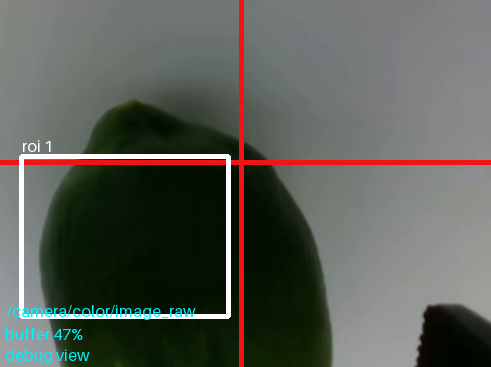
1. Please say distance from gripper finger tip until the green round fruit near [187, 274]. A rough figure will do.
Around 2cm to the green round fruit near [187, 274].
